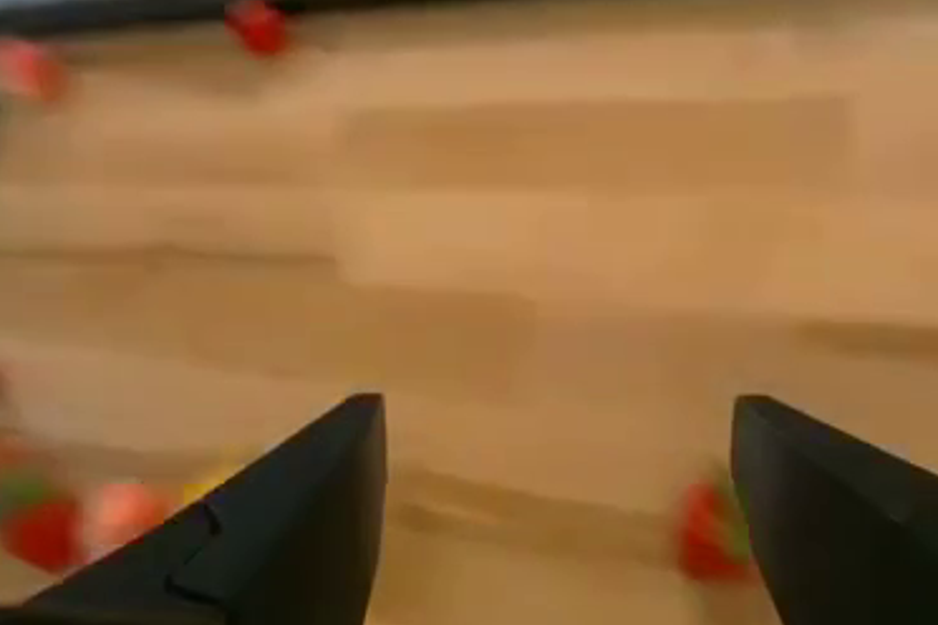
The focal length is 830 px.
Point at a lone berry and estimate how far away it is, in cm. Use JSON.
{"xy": [712, 533], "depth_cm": 27.7}
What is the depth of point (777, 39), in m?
0.324
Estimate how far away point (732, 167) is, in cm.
31.6
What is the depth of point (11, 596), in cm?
37.8
